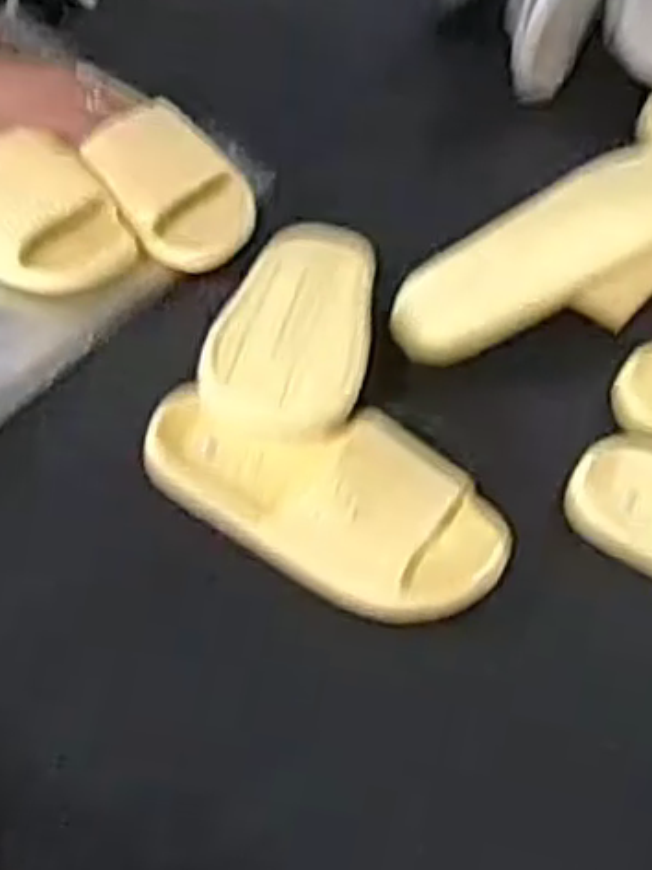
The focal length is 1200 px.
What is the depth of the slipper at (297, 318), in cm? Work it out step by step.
Opposite edges: (288, 228), (288, 439)
Real span parallel to the image plane ≈ 14.6 cm
Apparent span = 439 - 228 = 211 px
Distance = focal length * real span / apparent span = 1200 * 14.6 / 211 = 83.0 cm
